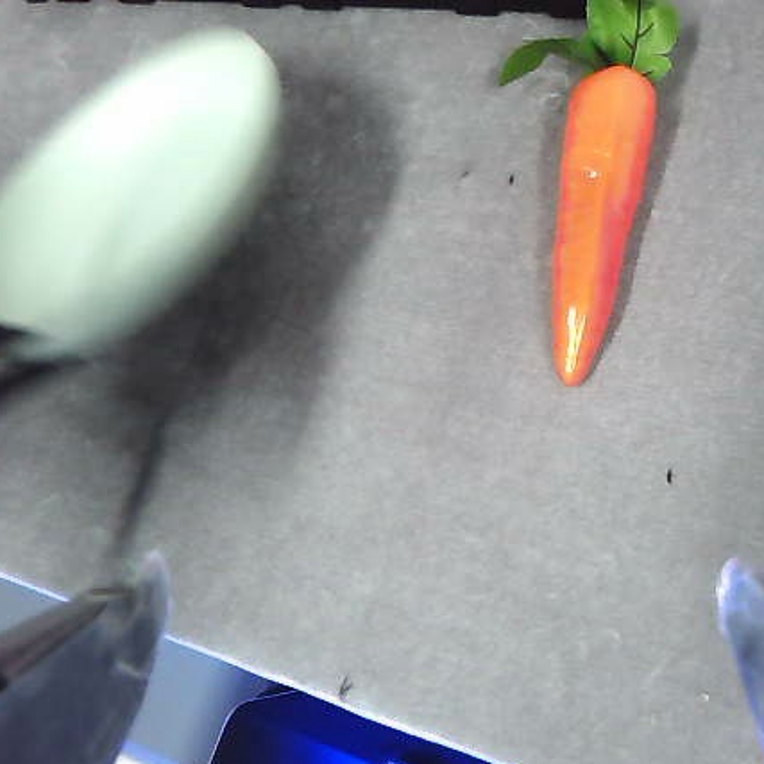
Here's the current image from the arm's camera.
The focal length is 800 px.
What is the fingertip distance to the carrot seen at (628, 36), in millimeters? I estimate 314 mm.
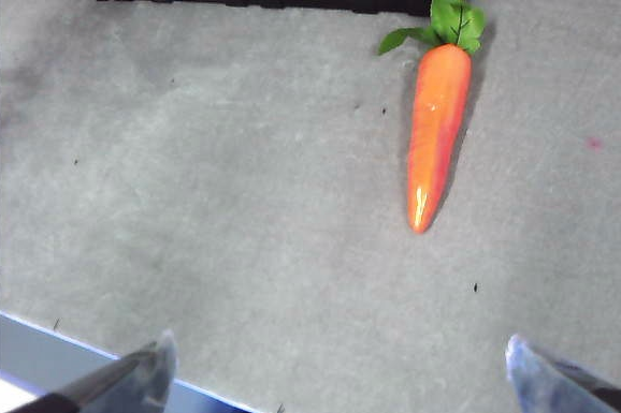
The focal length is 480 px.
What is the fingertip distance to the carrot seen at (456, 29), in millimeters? I estimate 319 mm.
